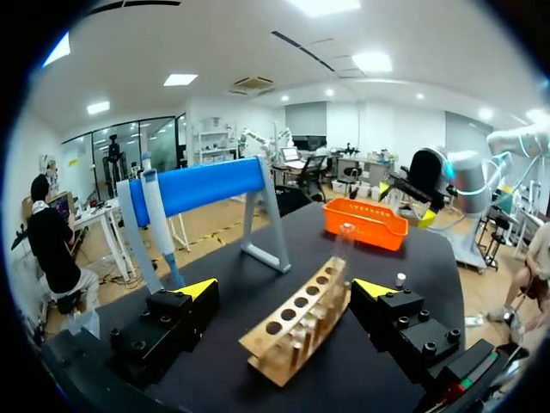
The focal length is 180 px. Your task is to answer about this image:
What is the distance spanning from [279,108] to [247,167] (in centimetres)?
668.1

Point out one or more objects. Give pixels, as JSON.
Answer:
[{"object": "rack", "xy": [297, 332]}]

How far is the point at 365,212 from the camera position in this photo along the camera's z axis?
2.123 ft

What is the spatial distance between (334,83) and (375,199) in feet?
8.918

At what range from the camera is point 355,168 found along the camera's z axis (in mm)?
2457

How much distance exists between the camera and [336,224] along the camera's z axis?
0.594 m

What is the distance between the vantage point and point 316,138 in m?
5.572

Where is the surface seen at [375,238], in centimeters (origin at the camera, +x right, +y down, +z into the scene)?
(28.7, 7.3, 52.3)

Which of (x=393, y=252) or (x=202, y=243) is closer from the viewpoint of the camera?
(x=393, y=252)

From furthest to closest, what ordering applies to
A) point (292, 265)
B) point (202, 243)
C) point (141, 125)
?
1. point (141, 125)
2. point (202, 243)
3. point (292, 265)

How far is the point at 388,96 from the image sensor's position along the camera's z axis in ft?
11.053

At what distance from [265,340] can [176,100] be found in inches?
216.12

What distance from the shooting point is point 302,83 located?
350.3cm

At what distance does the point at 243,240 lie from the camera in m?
0.510

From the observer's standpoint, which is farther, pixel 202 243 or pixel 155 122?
pixel 155 122

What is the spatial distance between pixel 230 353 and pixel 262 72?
13.266ft

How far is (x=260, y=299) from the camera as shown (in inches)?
13.84

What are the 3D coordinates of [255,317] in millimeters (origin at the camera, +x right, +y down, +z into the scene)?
(-54, 194, 309)
